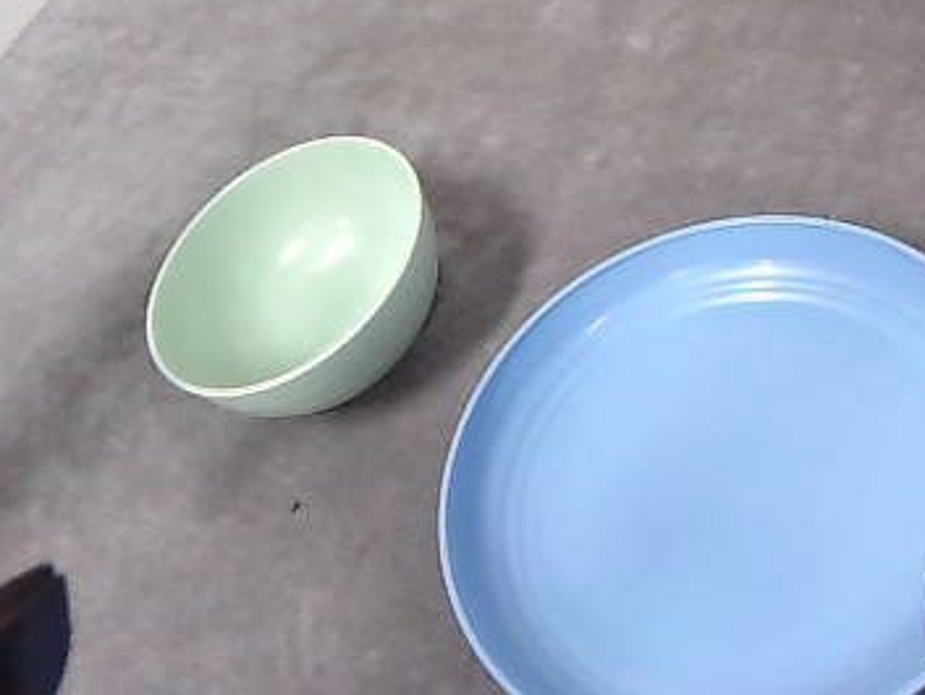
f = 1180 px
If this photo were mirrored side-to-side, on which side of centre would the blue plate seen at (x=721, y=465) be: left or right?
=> left
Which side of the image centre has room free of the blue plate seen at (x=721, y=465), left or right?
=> left
